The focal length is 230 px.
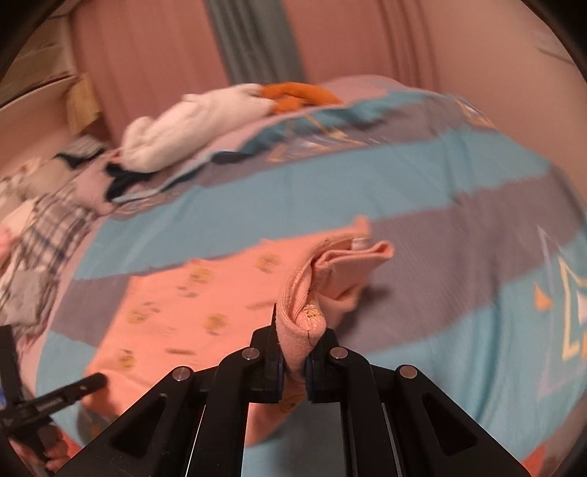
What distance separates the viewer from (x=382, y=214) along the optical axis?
28.7 cm

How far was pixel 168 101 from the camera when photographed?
3.485 ft

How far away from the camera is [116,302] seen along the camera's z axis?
1.016 ft

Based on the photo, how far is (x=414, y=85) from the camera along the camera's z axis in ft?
3.287

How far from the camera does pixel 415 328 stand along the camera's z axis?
171 mm

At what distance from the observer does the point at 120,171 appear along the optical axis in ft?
2.040

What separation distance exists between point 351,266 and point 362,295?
3.47 inches

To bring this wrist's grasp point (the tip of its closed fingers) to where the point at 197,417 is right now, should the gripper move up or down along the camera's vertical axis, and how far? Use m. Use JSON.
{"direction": "down", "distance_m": 0.018}

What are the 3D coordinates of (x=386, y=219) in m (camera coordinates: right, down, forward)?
(0.124, -0.043, 0.279)

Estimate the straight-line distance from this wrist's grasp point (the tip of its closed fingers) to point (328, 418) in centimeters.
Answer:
9.6

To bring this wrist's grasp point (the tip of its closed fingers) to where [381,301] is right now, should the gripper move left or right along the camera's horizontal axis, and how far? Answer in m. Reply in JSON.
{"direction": "right", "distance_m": 0.084}

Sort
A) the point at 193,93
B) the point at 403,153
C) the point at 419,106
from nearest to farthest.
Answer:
the point at 403,153 → the point at 419,106 → the point at 193,93

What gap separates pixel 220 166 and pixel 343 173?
0.366m

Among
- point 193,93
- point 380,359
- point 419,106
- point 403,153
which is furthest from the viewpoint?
point 193,93

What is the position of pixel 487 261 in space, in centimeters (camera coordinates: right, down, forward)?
(21.0, 1.0, 17.8)

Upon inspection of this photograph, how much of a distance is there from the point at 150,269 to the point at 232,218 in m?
0.177

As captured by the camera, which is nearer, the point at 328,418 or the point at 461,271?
the point at 328,418

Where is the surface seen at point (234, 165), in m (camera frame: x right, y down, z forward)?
(-0.163, -0.241, 0.583)

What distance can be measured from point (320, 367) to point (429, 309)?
0.157 metres

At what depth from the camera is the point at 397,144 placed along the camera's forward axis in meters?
0.437

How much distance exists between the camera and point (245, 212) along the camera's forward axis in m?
0.384

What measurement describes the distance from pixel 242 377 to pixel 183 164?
29.12 inches

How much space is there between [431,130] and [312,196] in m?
0.391

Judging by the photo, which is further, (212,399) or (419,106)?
(419,106)

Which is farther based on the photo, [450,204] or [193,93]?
[193,93]

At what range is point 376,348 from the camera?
17.1 centimetres

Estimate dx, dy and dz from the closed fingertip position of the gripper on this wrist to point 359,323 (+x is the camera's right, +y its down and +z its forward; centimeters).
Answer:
(6.0, 2.8, 6.4)
